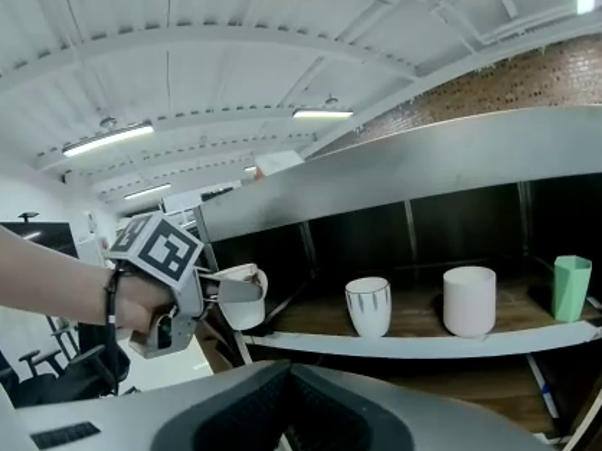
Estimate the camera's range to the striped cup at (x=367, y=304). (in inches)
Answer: 13.4
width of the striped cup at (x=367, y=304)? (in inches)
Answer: 2.9
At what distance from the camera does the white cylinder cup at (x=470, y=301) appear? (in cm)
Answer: 26.9
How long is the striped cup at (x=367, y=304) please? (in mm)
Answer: 109
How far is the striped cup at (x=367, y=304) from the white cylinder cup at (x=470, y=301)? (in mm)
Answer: 158
